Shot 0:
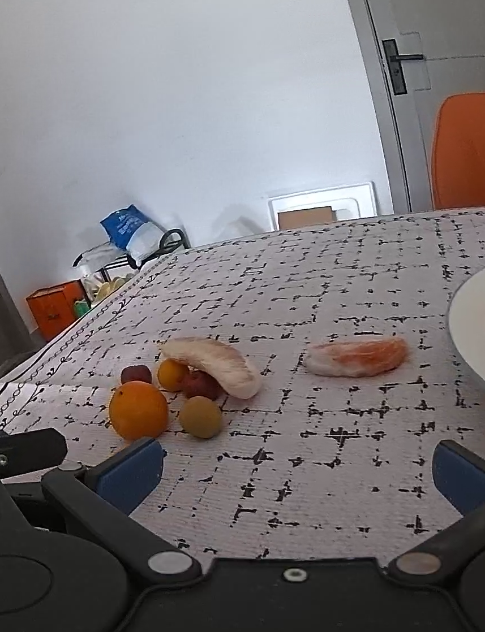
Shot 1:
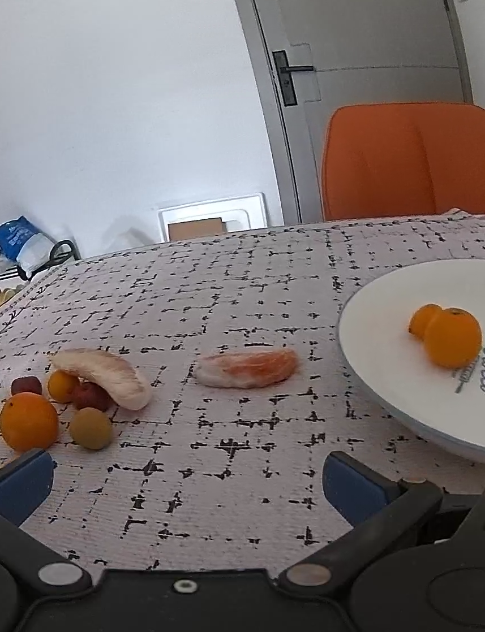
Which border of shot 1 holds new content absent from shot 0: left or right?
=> right
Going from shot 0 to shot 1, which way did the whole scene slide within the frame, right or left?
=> left
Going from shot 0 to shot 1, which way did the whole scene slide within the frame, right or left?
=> left
